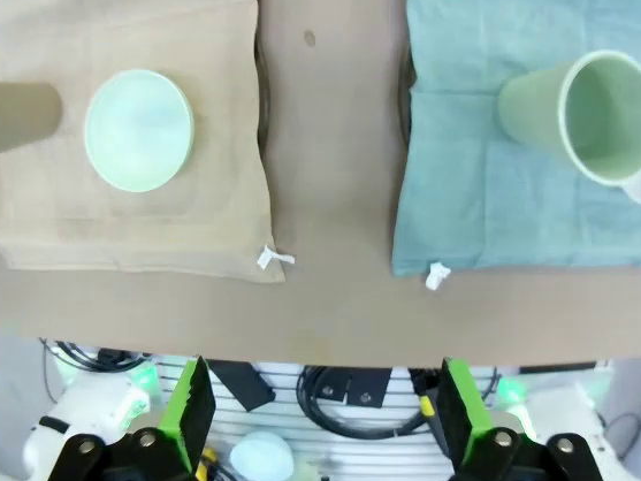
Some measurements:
Given point column 586, row 306 and point column 288, row 32, return the one farther from the camera.

point column 586, row 306

Given point column 464, row 104 and point column 388, row 405, return the one farther from the camera.

point column 388, row 405

Given point column 203, row 342 and point column 312, row 136, return the one farther from the camera.

point column 203, row 342

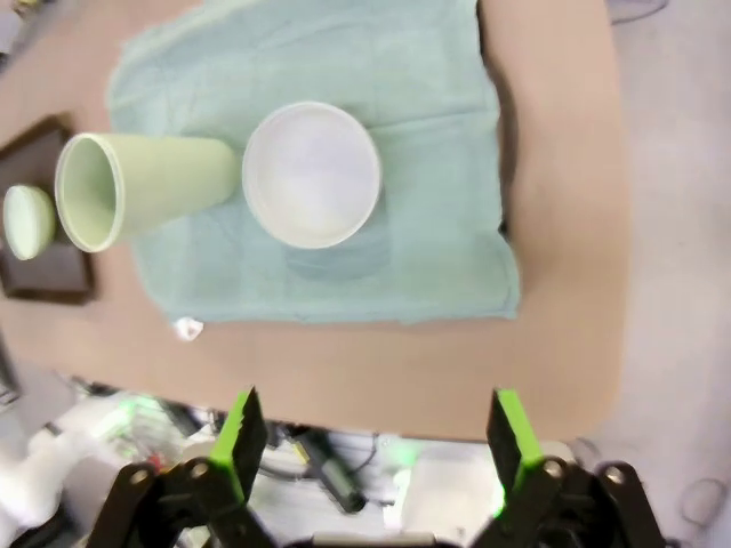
Given point column 637, row 105 and point column 109, row 316, return the one farther from the camera.

point column 637, row 105

Given point column 430, row 322 and point column 446, row 504, return the one farther from the camera.

point column 446, row 504

Given point column 311, row 147 and point column 120, row 441, return the one farther from the camera.

point column 120, row 441

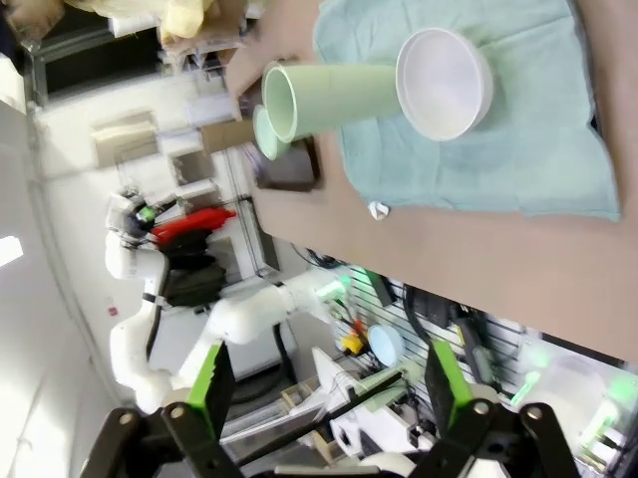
Given point column 512, row 277 and point column 246, row 46, return the one farther from the camera.

point column 246, row 46

Given point column 115, row 288 and point column 347, row 108, return the one farther from the camera.

point column 115, row 288

Given point column 74, row 374 and point column 450, row 317, return the one farther from the camera.

point column 74, row 374

